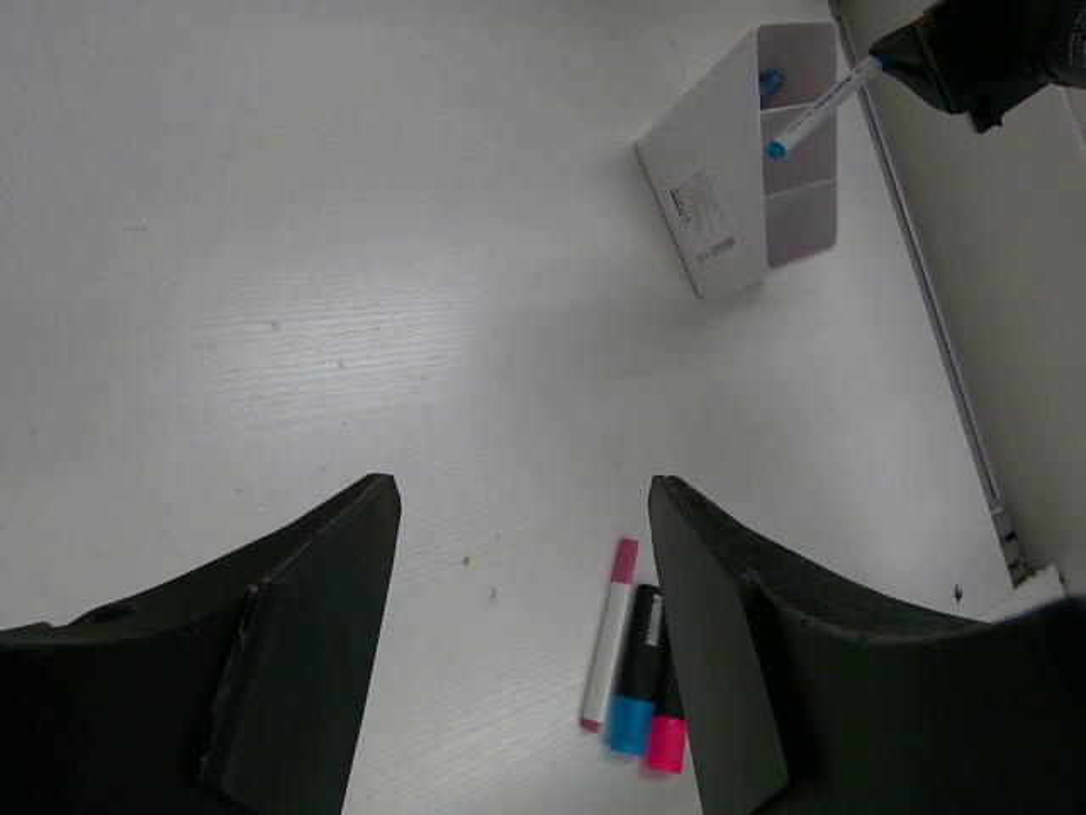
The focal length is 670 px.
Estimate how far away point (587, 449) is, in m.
0.451
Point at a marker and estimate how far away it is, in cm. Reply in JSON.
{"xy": [604, 663], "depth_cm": 42.4}
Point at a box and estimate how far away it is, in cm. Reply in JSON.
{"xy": [749, 213], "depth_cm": 46.3}
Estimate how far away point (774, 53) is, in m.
0.475
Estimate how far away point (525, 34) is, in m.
0.496
